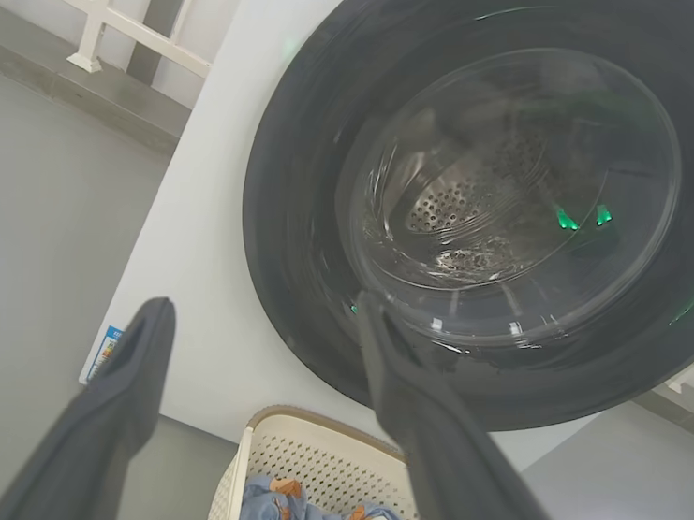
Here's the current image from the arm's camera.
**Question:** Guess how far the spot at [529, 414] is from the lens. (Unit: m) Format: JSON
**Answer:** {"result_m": 0.528}

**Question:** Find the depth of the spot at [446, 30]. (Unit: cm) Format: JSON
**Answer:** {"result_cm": 35.5}

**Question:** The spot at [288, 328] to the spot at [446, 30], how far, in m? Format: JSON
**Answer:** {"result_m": 0.298}

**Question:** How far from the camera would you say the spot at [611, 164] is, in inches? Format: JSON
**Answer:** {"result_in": 18.1}

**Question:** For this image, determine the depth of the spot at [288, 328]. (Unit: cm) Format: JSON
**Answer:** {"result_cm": 46.5}

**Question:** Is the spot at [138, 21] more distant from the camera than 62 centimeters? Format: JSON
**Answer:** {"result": true}

